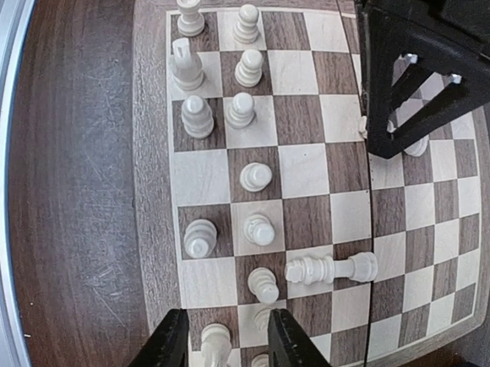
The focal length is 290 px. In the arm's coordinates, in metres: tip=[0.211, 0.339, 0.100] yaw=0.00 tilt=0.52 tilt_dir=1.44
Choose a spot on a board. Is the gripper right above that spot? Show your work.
Board: pixel (339, 202)
Going straight down, the gripper lands at: (220, 278)
Error right in the image ~ 0.071 m
Error up in the image ~ 0.042 m
Image right, in the arm's axes = (cos(yaw), sin(yaw)) = (cos(0.00), sin(0.00)) = (1.000, 0.000)
Image up, in the arm's axes = (-sin(yaw), cos(yaw)) = (0.000, 1.000)
Move = error right * image right + error up * image up = 0.071 * (1.000, 0.000) + 0.042 * (0.000, 1.000) = (0.071, 0.042) m
Target = tip + move = (0.211, 0.339) + (0.071, 0.042) = (0.282, 0.381) m
Distance to move = sqrt(0.071**2 + 0.042**2) = 0.082 m
Lined up (within 0.02 m)? 0.082 >= 0.02, so no
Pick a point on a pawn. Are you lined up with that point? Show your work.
Pawn: pixel (248, 71)
Going straight down, the gripper lands at: (220, 278)
Error right in the image ~ 0.016 m
Error up in the image ~ 0.112 m
Image right, in the arm's axes = (cos(yaw), sin(yaw)) = (cos(0.00), sin(0.00)) = (1.000, 0.000)
Image up, in the arm's axes = (-sin(yaw), cos(yaw)) = (0.000, 1.000)
Move = error right * image right + error up * image up = 0.016 * (1.000, 0.000) + 0.112 * (0.000, 1.000) = (0.016, 0.112) m
Target = tip + move = (0.211, 0.339) + (0.016, 0.112) = (0.227, 0.451) m
Distance to move = sqrt(0.016**2 + 0.112**2) = 0.113 m
Lined up (within 0.02 m)? 0.113 >= 0.02, so no
